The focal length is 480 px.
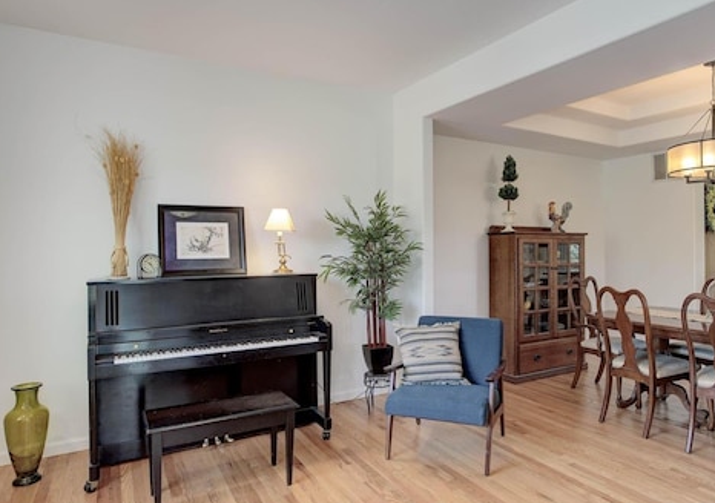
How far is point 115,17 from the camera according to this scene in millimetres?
3106

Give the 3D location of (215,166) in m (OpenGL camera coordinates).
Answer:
(-1.03, 0.62, -3.73)

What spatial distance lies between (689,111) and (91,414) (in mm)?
5387

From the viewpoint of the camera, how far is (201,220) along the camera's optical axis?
11.7ft

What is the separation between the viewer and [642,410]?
143 inches

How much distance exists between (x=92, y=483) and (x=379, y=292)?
7.28 feet

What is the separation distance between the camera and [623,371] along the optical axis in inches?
133

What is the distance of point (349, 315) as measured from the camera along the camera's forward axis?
164 inches

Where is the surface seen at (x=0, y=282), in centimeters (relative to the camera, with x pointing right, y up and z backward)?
(-215, -20, -315)

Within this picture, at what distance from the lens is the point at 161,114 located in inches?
142

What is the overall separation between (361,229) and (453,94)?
1252 mm

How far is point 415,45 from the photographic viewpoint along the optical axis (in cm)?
337

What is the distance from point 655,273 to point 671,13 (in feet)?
13.3

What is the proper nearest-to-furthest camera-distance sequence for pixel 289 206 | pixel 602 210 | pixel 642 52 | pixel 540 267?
pixel 642 52 → pixel 289 206 → pixel 540 267 → pixel 602 210

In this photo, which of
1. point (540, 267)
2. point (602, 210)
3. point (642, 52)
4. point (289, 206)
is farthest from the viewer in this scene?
point (602, 210)

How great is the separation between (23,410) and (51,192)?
1.33 m

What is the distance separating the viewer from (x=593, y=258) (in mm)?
5939

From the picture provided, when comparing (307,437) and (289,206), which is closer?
(307,437)

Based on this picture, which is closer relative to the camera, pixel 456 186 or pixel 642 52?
pixel 642 52

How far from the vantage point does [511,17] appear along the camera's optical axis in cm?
297

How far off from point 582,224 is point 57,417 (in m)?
5.63

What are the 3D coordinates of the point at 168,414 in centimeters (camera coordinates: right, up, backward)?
(-99, -87, -260)

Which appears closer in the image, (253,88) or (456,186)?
(253,88)
